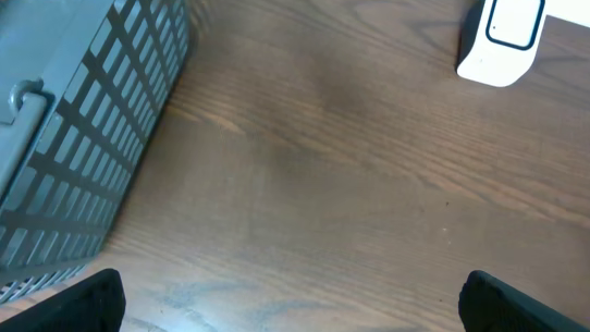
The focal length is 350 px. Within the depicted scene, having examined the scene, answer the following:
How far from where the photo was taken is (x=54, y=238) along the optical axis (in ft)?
0.884

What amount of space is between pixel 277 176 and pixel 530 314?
40.4 cm

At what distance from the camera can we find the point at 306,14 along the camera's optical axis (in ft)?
1.762

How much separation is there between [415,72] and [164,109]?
1.206 feet

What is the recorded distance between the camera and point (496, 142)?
52.0cm

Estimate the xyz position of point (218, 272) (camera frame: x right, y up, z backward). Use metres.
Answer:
(-0.094, -0.130, -0.430)

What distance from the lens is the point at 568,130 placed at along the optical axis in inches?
21.26

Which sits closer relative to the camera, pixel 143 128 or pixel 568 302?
pixel 143 128

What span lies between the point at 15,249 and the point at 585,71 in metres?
0.764

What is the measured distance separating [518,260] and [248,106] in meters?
0.423

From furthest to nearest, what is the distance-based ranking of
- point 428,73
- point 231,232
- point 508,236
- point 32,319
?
point 428,73 > point 508,236 > point 231,232 > point 32,319

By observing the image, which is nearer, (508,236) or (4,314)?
(4,314)

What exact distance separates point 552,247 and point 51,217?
23.09 inches

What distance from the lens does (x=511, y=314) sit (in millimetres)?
76

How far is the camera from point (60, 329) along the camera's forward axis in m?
0.073

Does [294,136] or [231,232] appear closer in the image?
[231,232]

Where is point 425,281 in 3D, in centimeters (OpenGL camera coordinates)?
(16.7, -14.9, -45.7)

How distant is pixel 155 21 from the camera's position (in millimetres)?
311

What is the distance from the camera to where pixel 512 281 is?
0.470 m

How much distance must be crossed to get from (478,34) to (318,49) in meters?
0.221

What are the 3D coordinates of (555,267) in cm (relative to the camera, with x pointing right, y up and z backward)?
(35.5, -13.8, -48.2)

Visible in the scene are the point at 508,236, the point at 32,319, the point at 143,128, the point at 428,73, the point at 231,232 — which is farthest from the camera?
the point at 428,73

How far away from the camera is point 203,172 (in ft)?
1.503
